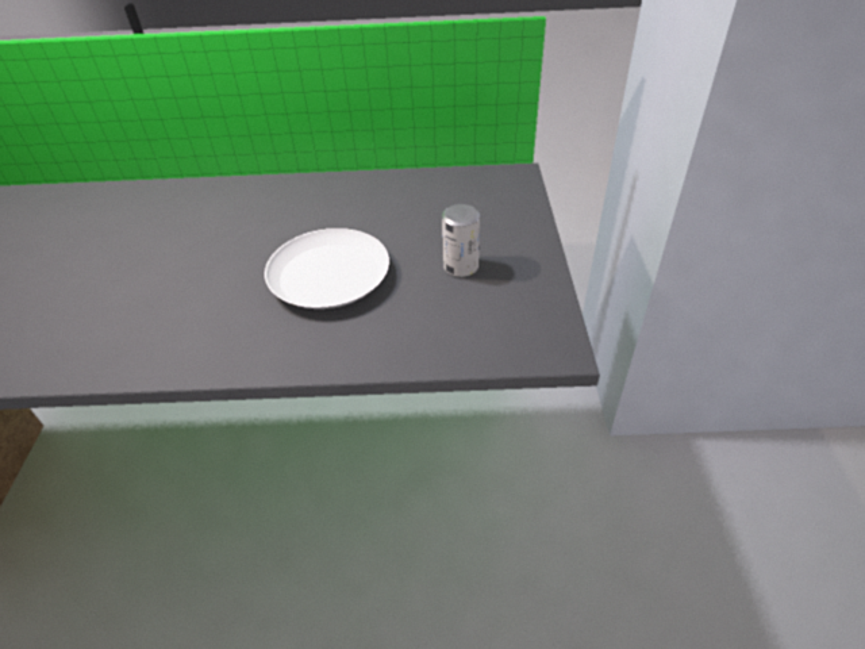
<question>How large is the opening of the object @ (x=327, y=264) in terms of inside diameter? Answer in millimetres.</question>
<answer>224</answer>
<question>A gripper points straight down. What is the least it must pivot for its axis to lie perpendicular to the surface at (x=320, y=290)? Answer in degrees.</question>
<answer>0</answer>
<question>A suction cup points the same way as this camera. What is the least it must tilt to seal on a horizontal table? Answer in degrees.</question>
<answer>46</answer>
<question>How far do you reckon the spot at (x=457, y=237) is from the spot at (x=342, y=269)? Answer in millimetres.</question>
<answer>236</answer>
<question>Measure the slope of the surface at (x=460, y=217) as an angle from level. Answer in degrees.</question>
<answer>2</answer>
